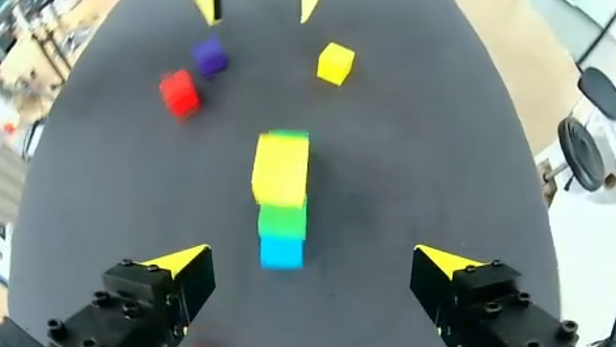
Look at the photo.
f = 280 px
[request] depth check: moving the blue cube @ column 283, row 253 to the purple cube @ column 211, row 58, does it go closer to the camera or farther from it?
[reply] Farther
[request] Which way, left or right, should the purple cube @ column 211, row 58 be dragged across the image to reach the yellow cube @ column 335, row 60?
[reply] Right
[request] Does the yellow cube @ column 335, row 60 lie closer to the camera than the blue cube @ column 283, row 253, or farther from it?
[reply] Farther
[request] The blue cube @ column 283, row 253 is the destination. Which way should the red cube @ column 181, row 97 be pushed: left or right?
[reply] Right
